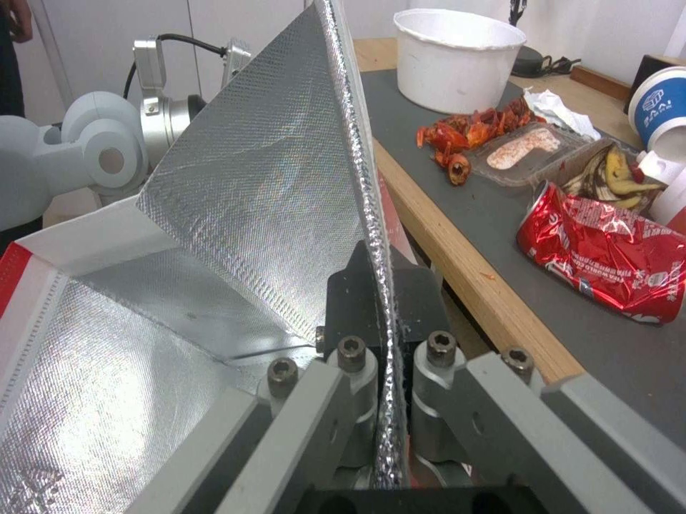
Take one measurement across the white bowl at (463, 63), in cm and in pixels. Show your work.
True span ≈ 17.6 cm
Edges: (398, 54), (511, 70)
Span in pixels = √((511 − 398)² + (70 − 54)²) = 114 px
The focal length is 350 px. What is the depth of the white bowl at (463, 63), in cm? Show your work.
Depth = focal length × true span / span in pixels = 350 × 17.6 / 114 = 54.0 cm
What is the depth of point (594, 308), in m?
0.283
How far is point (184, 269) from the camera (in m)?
0.229
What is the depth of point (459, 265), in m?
0.313
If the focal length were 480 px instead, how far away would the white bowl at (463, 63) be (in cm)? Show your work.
Depth = focal length × true span / span in pixels = 480 × 17.6 / 114 = 74.1 cm
